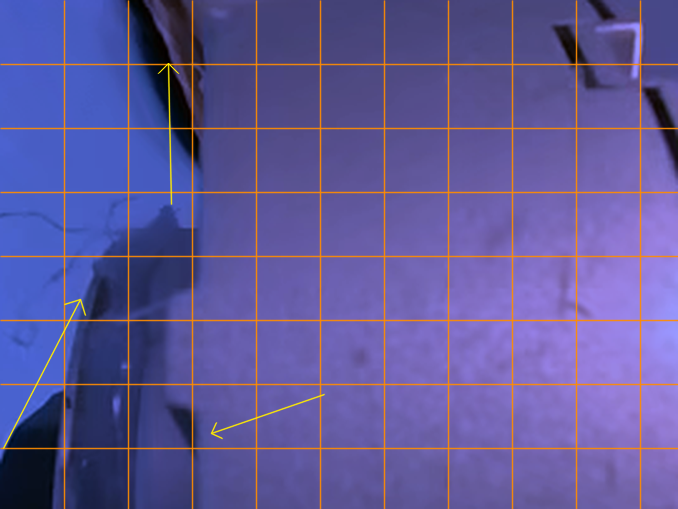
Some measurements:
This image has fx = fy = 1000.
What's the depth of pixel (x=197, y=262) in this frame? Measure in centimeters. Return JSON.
{"result_cm": 6.7}

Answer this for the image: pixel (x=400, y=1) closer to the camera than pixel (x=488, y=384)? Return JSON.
{"result": false}

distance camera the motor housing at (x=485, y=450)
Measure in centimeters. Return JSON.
{"result_cm": 6.0}

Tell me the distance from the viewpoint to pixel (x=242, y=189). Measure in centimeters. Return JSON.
{"result_cm": 6.8}

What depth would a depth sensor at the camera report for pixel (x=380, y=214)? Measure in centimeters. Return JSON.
{"result_cm": 6.6}

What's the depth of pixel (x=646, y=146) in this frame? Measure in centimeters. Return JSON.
{"result_cm": 7.0}

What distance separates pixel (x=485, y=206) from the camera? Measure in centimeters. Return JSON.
{"result_cm": 6.6}

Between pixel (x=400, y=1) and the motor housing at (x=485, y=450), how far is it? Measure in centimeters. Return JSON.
{"result_cm": 3.9}

